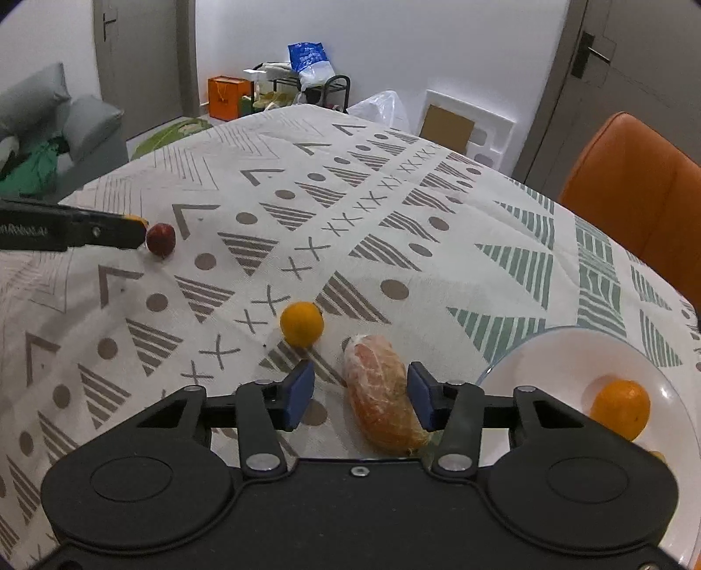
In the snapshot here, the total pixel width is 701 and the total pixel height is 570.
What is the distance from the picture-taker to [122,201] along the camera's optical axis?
0.249 m

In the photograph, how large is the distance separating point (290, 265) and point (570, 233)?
0.950 ft

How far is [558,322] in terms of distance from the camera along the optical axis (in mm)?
209

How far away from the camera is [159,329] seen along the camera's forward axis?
17.4 centimetres

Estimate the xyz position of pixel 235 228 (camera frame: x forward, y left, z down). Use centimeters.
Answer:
(22.9, 9.3, -4.5)

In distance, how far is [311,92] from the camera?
1593 millimetres

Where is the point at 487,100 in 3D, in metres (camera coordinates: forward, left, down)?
(1.256, -0.591, -0.878)

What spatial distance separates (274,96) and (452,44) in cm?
112.5

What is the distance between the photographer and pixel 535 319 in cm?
20.9

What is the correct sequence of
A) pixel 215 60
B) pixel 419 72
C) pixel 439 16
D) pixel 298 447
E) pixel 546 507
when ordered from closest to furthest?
pixel 546 507 → pixel 298 447 → pixel 439 16 → pixel 419 72 → pixel 215 60

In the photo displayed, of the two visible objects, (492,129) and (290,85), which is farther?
(290,85)

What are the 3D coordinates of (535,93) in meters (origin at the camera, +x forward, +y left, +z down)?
(1.102, -0.775, -0.864)

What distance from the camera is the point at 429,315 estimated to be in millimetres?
199

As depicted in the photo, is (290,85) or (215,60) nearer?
(290,85)

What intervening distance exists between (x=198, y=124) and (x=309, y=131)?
230.8 cm

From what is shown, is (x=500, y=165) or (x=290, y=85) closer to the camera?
(x=500, y=165)

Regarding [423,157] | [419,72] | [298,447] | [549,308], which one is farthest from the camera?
[419,72]

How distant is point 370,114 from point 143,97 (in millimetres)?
1853

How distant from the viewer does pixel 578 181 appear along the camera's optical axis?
1.405ft

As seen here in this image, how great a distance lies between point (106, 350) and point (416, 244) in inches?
9.03

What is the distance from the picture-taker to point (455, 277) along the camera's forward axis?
0.225 metres

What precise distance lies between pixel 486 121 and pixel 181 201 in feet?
4.824

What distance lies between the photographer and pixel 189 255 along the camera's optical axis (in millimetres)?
216
